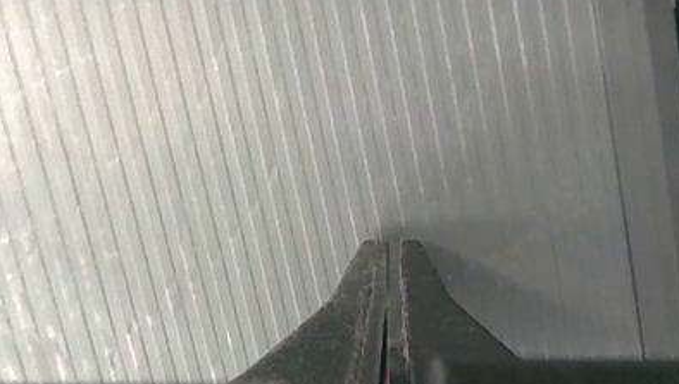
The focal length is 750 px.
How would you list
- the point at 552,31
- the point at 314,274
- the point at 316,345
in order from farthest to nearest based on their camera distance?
1. the point at 314,274
2. the point at 552,31
3. the point at 316,345

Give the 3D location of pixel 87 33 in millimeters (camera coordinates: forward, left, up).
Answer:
(150, 49, 31)

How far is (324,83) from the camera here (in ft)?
0.475

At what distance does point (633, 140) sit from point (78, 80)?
0.106m

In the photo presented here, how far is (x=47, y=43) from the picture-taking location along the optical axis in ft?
0.494

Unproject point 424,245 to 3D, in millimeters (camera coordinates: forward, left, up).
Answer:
(143, -17, -10)

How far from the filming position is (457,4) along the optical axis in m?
0.136

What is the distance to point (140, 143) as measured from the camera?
15.2cm

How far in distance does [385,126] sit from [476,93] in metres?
0.019

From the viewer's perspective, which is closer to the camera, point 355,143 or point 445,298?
point 445,298

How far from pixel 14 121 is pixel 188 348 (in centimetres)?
5.8

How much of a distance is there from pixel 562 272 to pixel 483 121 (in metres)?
0.031

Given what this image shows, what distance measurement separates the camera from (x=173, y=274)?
15.4 cm

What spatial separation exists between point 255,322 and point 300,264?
0.051 ft

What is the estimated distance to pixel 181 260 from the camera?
0.153 metres

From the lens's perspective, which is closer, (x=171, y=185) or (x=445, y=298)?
(x=445, y=298)

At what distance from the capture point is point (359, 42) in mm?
142

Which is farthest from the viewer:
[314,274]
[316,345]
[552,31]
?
[314,274]

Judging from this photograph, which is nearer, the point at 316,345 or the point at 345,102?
the point at 316,345

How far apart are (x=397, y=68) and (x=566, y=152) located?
35 mm

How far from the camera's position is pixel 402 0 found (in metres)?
0.139

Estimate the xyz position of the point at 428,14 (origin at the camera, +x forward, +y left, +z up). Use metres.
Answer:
(0.138, -0.017, 0.033)

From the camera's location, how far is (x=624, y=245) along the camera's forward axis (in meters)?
0.129
